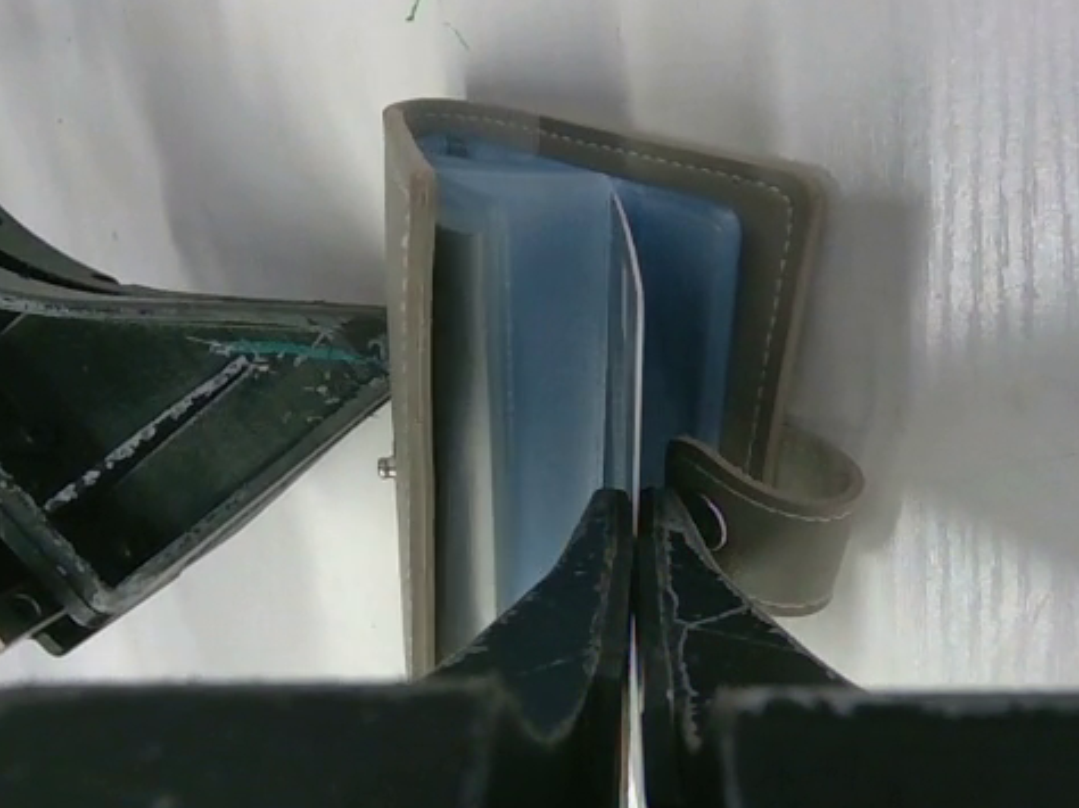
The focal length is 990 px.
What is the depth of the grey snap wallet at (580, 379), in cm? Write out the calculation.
True size ~ 6.2 cm
Edges: (393, 389), (791, 368)
Size in the image = sqrt((791 - 393)**2 + (389 - 368)**2) = 399 px
Depth = focal length * true size / size in the image = 990 * 6.2 / 399 = 15.4 cm
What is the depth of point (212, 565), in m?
0.326
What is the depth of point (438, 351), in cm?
15.0
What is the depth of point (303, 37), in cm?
21.6
